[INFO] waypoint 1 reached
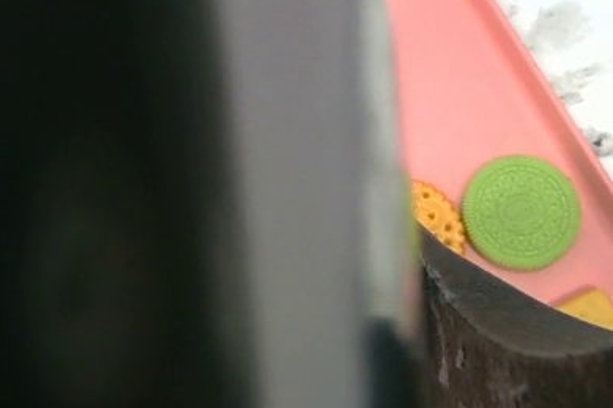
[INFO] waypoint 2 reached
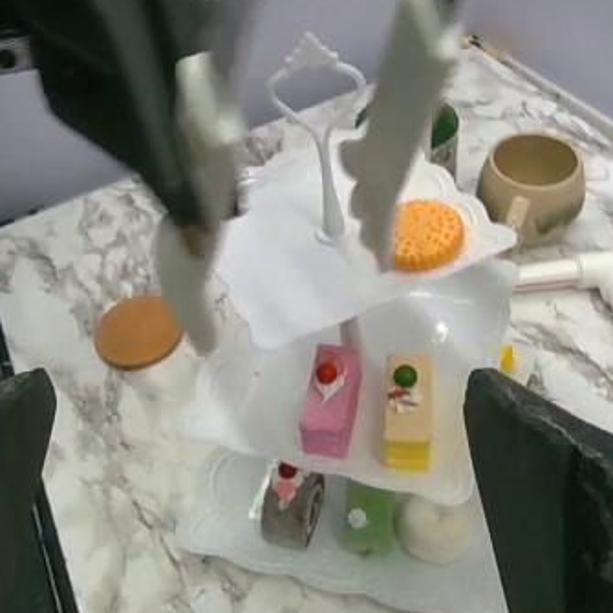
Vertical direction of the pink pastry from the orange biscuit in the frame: down
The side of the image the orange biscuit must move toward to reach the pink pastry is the left.
